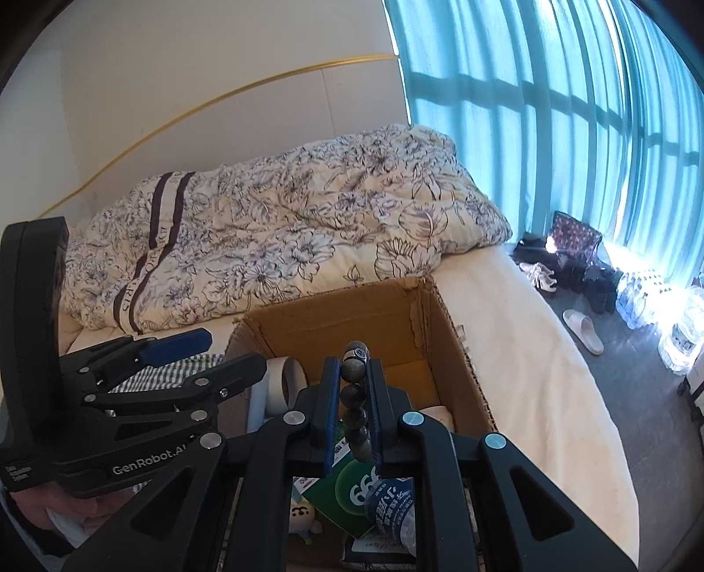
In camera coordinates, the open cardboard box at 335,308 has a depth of 295 millimetres.
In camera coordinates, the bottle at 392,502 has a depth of 149 millimetres.
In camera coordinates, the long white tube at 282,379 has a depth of 293 millimetres.
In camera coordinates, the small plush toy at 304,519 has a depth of 194 millimetres.
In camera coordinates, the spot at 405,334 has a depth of 324 millimetres.
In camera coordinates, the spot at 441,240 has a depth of 457 millimetres.
